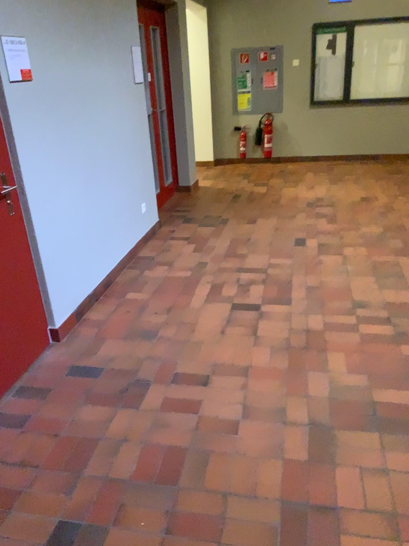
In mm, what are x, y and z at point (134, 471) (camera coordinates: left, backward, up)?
(284, -1854, -837)

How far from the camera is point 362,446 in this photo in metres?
1.90

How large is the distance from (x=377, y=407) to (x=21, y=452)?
1.62 metres

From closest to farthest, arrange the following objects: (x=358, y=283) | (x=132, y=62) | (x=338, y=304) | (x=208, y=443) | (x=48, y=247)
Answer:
(x=208, y=443), (x=48, y=247), (x=338, y=304), (x=358, y=283), (x=132, y=62)

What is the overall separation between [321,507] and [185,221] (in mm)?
3486

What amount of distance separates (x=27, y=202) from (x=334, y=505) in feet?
6.65

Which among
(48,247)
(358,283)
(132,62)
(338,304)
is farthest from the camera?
(132,62)

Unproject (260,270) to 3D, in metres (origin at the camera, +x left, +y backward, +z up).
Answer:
(-0.45, -3.58, -0.03)

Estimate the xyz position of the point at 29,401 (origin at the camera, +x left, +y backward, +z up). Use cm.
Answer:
(88, -230, -68)

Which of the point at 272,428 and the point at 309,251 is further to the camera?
the point at 309,251

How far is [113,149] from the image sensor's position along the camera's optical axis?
3504mm

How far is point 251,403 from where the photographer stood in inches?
86.0

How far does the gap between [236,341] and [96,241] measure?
51.4 inches

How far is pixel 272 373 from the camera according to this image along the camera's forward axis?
94.1 inches

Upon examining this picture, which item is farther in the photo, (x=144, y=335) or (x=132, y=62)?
(x=132, y=62)

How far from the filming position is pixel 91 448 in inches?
78.2

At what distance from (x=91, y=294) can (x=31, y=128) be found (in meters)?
1.26

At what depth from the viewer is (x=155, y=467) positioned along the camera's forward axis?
1867 mm

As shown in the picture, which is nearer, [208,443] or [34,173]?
[208,443]

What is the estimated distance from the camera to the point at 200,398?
2240 millimetres

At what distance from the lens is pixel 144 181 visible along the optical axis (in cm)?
420

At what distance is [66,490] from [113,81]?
9.42 feet

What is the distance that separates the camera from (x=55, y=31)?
2658 millimetres
